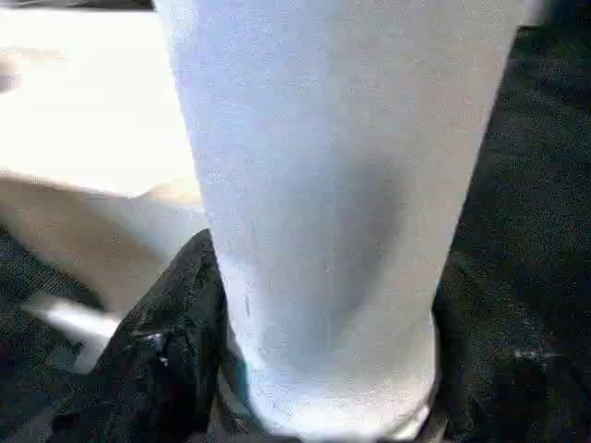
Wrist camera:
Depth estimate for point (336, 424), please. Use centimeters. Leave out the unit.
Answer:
7.5
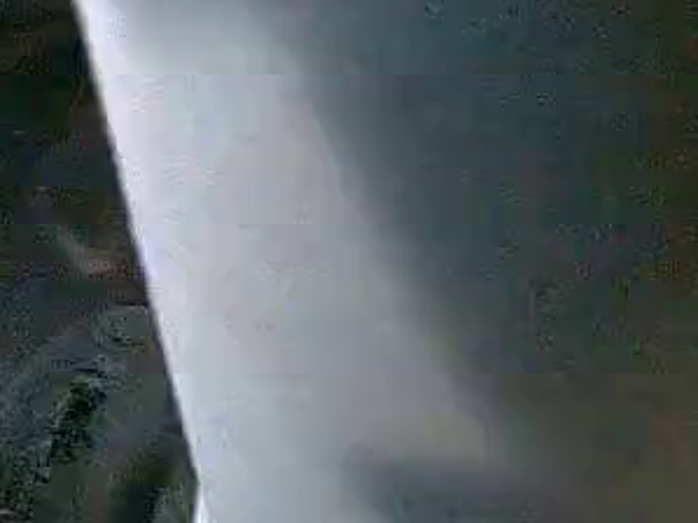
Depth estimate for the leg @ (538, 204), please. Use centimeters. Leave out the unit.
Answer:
4.4
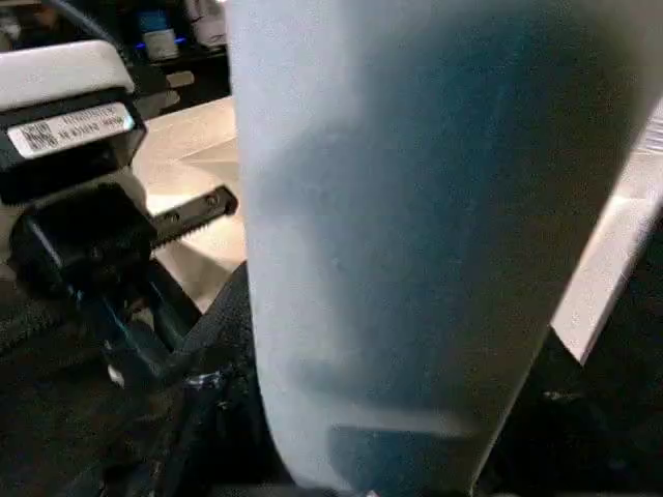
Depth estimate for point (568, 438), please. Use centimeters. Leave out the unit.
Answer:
6.6
